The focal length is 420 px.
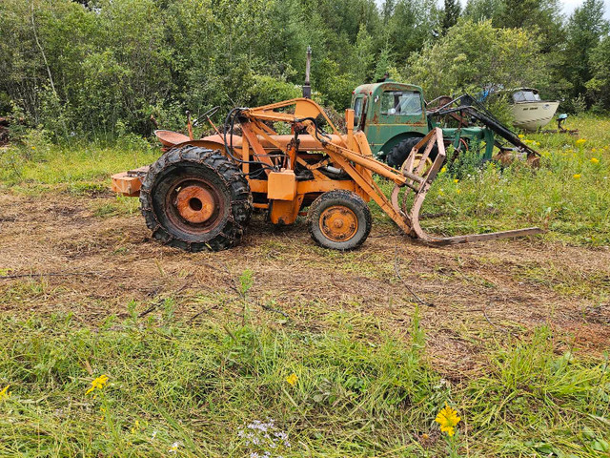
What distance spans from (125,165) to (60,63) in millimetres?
4713

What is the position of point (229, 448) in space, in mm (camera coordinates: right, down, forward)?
(-355, 1030, 1956)

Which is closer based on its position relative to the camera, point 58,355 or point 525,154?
point 58,355

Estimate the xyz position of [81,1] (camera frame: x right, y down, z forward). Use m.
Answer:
(-10.67, -10.86, 19.92)

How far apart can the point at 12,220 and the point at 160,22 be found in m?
8.25

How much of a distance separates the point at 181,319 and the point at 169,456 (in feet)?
3.93

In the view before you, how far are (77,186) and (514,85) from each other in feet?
44.1

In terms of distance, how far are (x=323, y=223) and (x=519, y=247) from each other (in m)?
2.25

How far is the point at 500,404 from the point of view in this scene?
87.1 inches

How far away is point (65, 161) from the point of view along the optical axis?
30.7ft

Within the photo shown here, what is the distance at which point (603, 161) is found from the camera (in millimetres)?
8180

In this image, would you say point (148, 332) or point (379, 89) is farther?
point (379, 89)

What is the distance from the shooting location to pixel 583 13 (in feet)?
101

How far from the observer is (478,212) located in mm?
5801

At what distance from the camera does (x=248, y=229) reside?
5.24m

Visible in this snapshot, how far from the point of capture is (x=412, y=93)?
7824 millimetres

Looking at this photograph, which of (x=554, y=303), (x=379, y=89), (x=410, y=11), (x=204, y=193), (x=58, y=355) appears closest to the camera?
(x=58, y=355)

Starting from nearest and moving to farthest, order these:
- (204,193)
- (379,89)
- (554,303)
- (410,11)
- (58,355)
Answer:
(58,355) < (554,303) < (204,193) < (379,89) < (410,11)

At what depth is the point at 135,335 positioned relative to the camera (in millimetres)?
2686

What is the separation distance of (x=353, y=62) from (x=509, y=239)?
73.1ft

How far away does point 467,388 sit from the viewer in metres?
2.32

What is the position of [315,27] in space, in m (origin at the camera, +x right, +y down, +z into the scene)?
(0.69, -12.72, 26.31)

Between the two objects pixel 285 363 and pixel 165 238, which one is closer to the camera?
pixel 285 363
